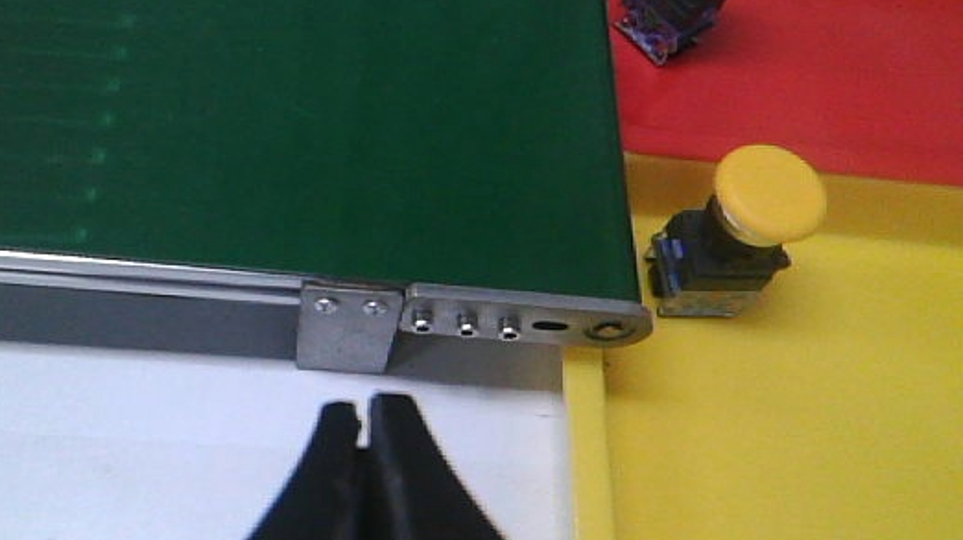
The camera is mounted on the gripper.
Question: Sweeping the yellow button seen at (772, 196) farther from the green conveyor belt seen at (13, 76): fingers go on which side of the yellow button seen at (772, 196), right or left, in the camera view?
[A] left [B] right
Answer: A

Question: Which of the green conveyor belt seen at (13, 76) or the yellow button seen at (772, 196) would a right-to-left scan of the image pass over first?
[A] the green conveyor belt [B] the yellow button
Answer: B

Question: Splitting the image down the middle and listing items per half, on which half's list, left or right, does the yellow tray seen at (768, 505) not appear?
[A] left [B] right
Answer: A

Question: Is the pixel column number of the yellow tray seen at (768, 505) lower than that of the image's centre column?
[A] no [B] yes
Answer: A

